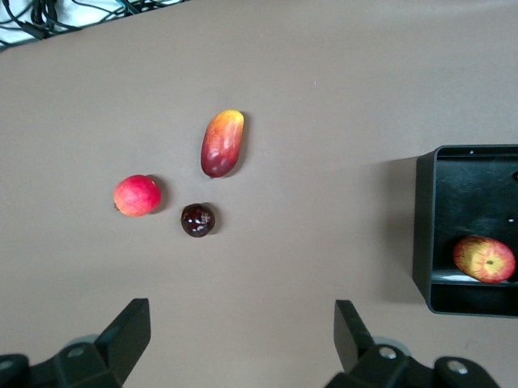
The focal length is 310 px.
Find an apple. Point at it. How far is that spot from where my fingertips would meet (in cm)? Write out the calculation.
Where the fingertips would meet: pixel (241, 315), depth ≈ 16.4 cm
Apple: pixel (481, 256), depth ≈ 46.5 cm
Ahead = object depth - fingertip depth = 46.5 - 16.4 = 30.1 cm
Right of the fingertips ≈ 33.9 cm
Down from the fingertips ≈ 2.6 cm
Straight-line distance = √(ahead² + right² + down²) = √(30.1² + 33.9² + 2.6²) = 45.4 cm
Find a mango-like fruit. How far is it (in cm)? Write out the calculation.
Location: (223, 133)
Edge pixels: (215, 177), (228, 109)
Size in the image = √((228 - 215)² + (177 - 109)²) = 69 px
Physical size ≈ 11.7 cm
Distance from the camera = focal length × physical size / size in the image = 310 × 11.7 / 69 = 52.6 cm
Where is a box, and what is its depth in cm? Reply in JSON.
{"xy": [466, 183], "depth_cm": 51.9}
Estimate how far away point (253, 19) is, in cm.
55.1
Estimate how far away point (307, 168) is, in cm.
55.9
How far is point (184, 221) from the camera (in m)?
0.552
